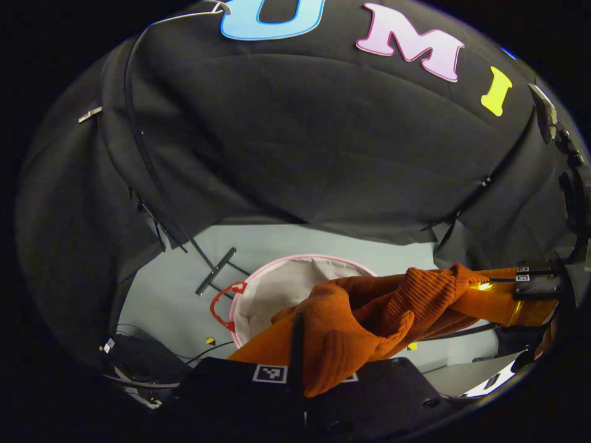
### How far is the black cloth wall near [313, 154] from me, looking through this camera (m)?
That's 0.629 m.

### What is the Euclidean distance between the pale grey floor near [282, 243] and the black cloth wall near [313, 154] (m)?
Estimated: 0.599 m.

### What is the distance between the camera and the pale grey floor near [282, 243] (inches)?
The pale grey floor near [282, 243] sits about 41.8 in away.

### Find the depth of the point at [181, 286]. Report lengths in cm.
Looks like 88.8 cm.

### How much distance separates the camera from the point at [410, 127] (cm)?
49.2 cm or so.

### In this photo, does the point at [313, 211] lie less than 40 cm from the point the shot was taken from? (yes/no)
no

